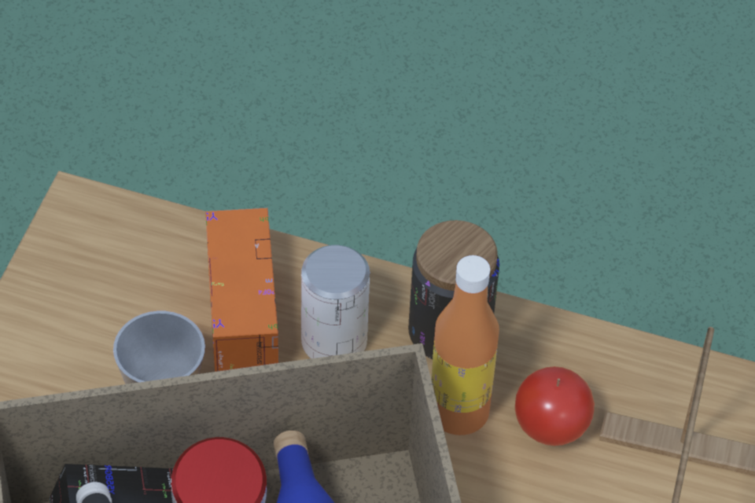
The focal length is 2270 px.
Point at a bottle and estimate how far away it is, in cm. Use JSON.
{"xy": [465, 351], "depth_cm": 211.4}
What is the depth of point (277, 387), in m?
2.082
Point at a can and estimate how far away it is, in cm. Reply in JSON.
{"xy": [334, 302], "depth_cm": 217.9}
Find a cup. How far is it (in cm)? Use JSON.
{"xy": [158, 347], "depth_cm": 223.8}
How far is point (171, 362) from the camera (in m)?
2.252
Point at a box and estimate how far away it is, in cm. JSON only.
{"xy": [241, 288], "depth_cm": 221.6}
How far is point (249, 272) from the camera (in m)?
2.229
